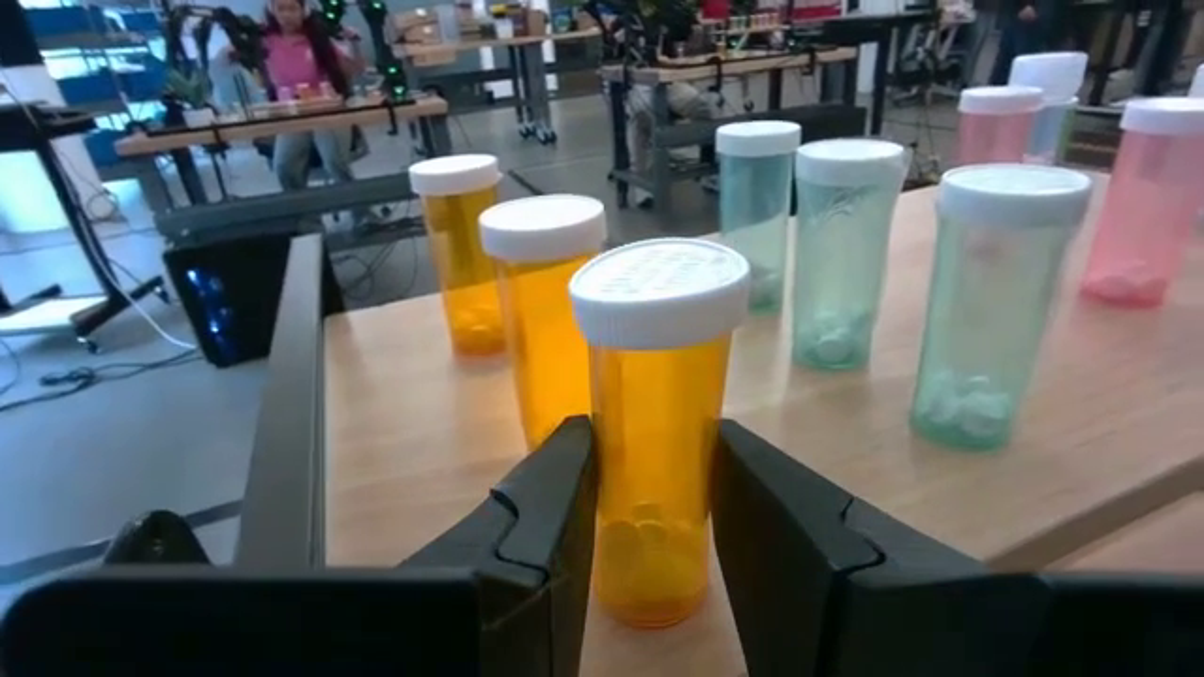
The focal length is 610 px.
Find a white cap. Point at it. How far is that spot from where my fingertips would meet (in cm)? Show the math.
Where the fingertips would meet: pixel (662, 450), depth ≈ 11.0 cm
White cap: pixel (659, 292), depth ≈ 8.3 cm
Ahead = object depth - fingertip depth = 8.3 - 11.0 = -2.7 cm
Right of the fingertips ≈ -0.3 cm
Down from the fingertips ≈ -2.6 cm
Total distance = sqrt(ahead^2 + right^2 + down^2) = sqrt((-2.7)^2 + (-0.3)^2 + (-2.6)^2) = 3.8 cm
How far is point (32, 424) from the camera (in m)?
1.938
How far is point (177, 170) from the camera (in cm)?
283.2
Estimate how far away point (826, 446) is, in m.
0.141
